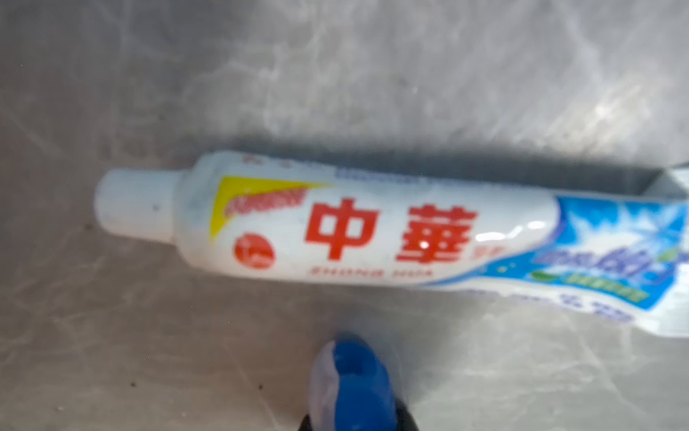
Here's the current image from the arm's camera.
* **the bench @ (40, 97) camera distance:** 7 cm
* **dist the point at (354, 60) to the toothpaste tube @ (384, 240):** 3 cm
* **camera range to the toothpaste tube @ (384, 240):** 5 cm
* **distance from camera to the point at (482, 43):** 5 cm
* **straight-line distance the bench @ (40, 97) to the point at (406, 351):** 9 cm
* **3D distance between the point at (213, 312) and the point at (298, 348):** 2 cm
* **the point at (406, 351) camera distance:** 8 cm
* **distance camera to the point at (213, 312):** 8 cm
